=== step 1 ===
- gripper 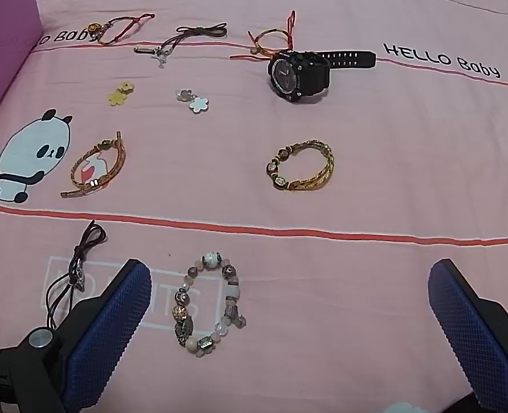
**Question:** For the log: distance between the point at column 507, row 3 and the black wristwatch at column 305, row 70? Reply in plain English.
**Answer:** Around 0.656 metres, point to point.

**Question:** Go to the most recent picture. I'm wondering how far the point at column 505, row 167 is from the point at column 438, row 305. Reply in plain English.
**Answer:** My estimate is 0.322 metres.

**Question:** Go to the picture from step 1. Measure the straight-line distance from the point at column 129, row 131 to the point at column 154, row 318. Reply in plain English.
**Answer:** Best guess: 0.186 metres.

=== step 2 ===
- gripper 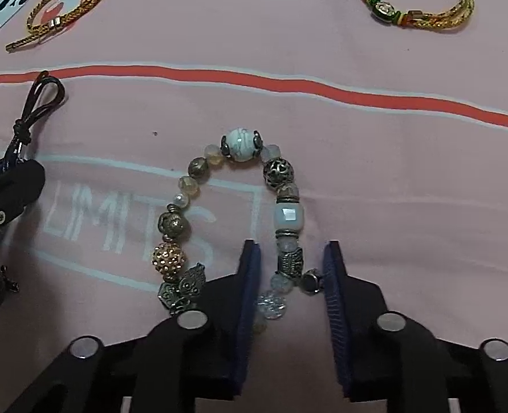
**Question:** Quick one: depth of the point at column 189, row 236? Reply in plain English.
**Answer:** Around 0.119 metres.

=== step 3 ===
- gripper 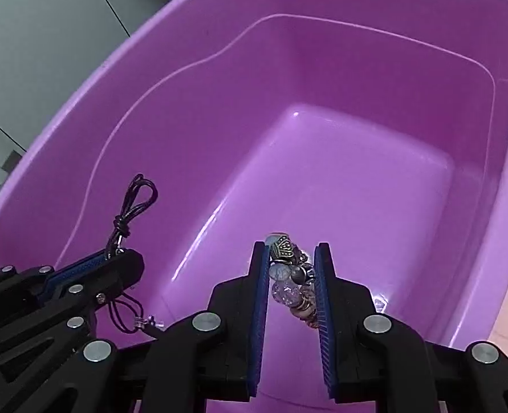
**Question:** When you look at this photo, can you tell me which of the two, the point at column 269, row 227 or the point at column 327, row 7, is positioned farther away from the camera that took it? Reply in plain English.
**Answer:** The point at column 269, row 227 sits farther back.

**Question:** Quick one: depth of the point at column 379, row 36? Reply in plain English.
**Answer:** Looks like 0.246 metres.

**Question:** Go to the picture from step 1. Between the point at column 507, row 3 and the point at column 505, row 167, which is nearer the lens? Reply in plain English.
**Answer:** The point at column 505, row 167 is the nearer one.

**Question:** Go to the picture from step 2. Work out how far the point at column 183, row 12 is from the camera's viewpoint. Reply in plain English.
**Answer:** 0.145 metres, roughly.

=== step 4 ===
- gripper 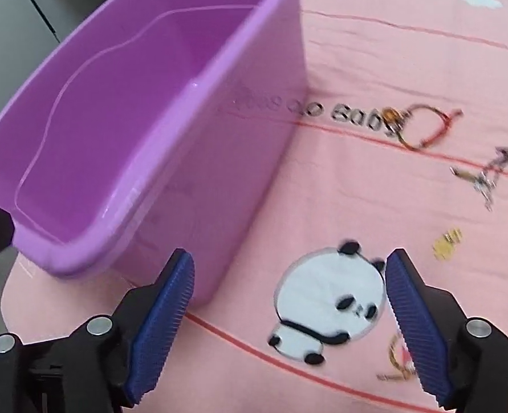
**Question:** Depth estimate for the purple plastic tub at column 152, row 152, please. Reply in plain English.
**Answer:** About 0.183 metres from the camera.

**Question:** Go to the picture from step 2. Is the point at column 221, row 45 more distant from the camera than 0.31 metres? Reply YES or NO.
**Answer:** NO

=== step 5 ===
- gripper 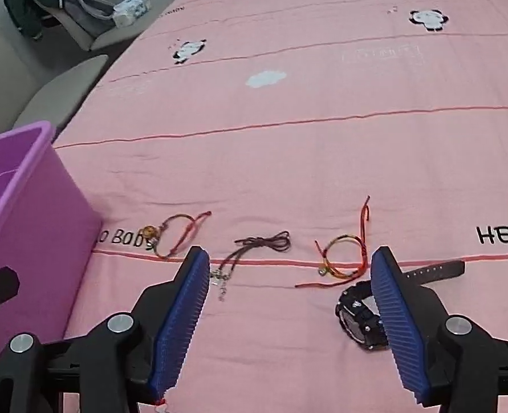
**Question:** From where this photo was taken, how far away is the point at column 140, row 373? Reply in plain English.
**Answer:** Somewhere near 0.072 metres.

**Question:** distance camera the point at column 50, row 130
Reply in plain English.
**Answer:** It's 0.386 metres away.

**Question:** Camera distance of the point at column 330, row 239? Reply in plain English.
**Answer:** It's 0.387 metres away.

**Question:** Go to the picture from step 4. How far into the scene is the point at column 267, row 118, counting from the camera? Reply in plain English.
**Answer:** I'd estimate 0.319 metres.

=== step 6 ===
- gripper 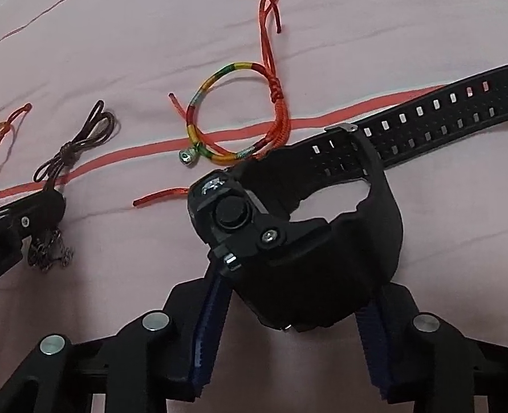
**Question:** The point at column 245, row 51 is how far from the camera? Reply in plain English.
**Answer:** About 0.169 metres from the camera.

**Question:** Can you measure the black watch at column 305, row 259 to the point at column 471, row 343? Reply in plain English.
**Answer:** Approximately 0.049 metres.

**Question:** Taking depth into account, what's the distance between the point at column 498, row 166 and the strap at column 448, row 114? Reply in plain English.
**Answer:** roughly 0.028 metres

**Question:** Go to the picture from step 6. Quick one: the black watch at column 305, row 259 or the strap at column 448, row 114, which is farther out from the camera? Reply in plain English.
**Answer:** It's the strap.

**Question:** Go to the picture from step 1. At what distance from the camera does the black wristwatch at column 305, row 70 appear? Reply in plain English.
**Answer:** About 0.330 metres from the camera.

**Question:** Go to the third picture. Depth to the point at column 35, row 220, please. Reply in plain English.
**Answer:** 0.205 metres.

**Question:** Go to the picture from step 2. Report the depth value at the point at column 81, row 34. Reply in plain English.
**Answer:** Close to 0.149 metres.

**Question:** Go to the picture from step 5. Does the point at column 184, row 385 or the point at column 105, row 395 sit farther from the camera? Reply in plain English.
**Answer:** The point at column 184, row 385 lies farther out.

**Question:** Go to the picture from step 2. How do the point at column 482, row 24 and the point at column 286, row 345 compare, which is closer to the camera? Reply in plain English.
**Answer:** the point at column 286, row 345

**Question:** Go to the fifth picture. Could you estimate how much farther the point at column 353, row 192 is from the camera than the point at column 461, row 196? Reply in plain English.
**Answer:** Around 0.057 metres deeper.

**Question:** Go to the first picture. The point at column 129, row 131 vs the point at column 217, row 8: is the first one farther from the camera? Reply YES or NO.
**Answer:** NO

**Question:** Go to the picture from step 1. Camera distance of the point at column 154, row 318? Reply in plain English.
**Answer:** The camera is 0.252 metres from the point at column 154, row 318.

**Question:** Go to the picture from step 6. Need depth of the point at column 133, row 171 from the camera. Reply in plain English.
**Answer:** The point at column 133, row 171 sits about 0.164 metres away.

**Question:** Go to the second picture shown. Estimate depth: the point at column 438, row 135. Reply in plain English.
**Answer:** That's 0.116 metres.

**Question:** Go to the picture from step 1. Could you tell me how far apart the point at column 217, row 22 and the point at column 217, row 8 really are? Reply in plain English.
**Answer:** My estimate is 0.044 metres.

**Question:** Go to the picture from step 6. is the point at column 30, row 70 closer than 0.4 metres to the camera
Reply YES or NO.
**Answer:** YES

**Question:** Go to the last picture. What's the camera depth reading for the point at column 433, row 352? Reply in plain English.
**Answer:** It's 0.066 metres away.

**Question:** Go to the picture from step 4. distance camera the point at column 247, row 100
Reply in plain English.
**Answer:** Looks like 0.267 metres.

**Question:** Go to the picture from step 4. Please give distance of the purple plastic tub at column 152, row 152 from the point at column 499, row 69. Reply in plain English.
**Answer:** 0.456 metres or so.

